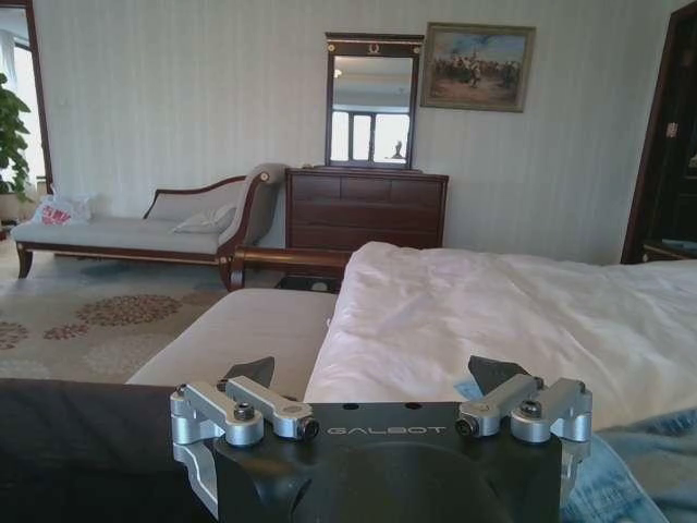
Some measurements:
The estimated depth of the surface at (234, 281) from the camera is 1.7 m.
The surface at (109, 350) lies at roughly 2.1 m from the camera.
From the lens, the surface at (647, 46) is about 3.2 m away.
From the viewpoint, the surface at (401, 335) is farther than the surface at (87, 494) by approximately 0.3 m.
